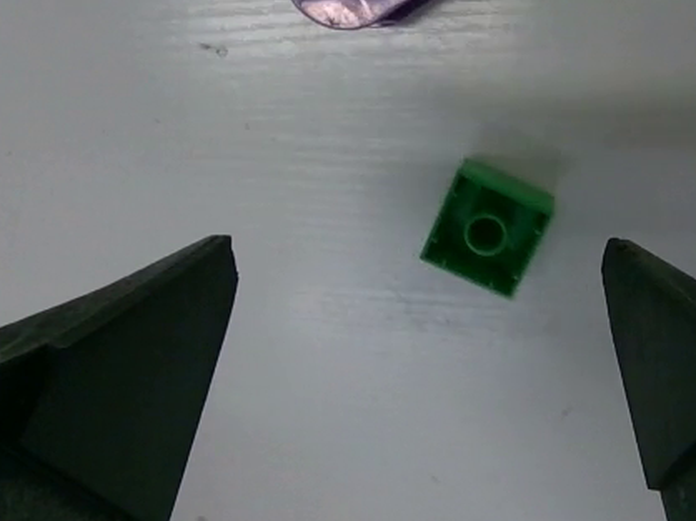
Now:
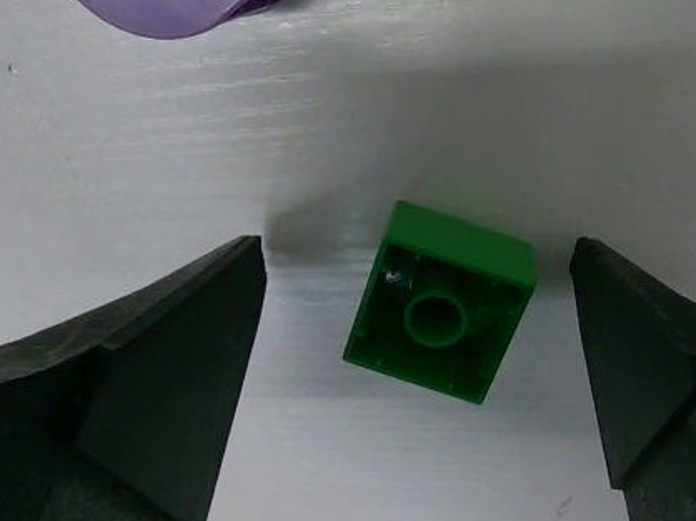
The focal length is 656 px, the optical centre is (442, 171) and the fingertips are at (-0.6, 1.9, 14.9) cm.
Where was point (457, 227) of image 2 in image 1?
[505, 176]
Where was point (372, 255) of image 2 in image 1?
[443, 194]
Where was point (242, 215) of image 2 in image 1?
[356, 163]
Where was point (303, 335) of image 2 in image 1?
[391, 242]
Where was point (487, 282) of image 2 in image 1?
[521, 208]
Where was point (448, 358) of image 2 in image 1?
[492, 263]
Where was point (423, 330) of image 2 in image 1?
[476, 242]
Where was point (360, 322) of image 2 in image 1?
[434, 232]
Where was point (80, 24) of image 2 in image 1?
[270, 25]
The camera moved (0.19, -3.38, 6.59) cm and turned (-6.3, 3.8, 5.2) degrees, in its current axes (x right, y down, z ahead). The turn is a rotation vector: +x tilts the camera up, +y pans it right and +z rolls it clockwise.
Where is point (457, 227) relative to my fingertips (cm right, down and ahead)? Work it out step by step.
In image 1: (505, 176)
Lens distortion: small
Without the rotation = (505, 176) rotated by (6.3, -3.8, -5.2) degrees = (458, 100)
Shift in y = 100 - 227 = -127 px
Pixels from centre = 100 - 171 = -71 px
Depth = (focal length × move down - pixels from centre × move ahead) / shift = (656 × (-3.38) - (-71) × 6.59) / (-127) = (-2217.28 - (-467.89)) / (-127) = -1749.39 / (-127) = 13.8 cm
Right of the camera = (x - centre x) × depth / focal length = (457 - 442) × 13.8 / 656 = 0.3 cm
Down from the camera = (y - centre y) × depth / focal length = (227 - 171) × 13.8 / 656 = 1.2 cm
Offset = (right, down, depth) - fingertips = (0.3, 1.2, 13.8) - (-0.6, 1.9, 14.9) = (0.9, -0.7, -1.1) cm
Would closing now pinch that exact spot? maybe
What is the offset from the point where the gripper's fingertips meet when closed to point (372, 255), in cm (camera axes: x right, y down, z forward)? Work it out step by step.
In image 1: (443, 194)
Lens distortion: small
Without the rotation = (443, 194) rotated by (6.3, -3.8, -5.2) degrees = (398, 124)
Shift in y = 124 - 255 = -131 px
Pixels from centre = 124 - 171 = -47 px
Depth = (focal length × move down - pixels from centre × move ahead) / shift = (656 × (-3.38) - (-47) × 6.59) / (-131) = (-2217.28 - (-309.73)) / (-131) = -1907.55 / (-131) = 14.6 cm
Right of the camera = (x - centre x) × depth / focal length = (372 - 442) × 14.6 / 656 = -1.6 cm
Down from the camera = (y - centre y) × depth / focal length = (255 - 171) × 14.6 / 656 = 1.9 cm
Offset = (right, down, depth) - fingertips = (-1.6, 1.9, 14.6) - (-0.6, 1.9, 14.9) = (-1.0, 0.0, -0.3) cm
Would closing now pinch that exact spot? yes
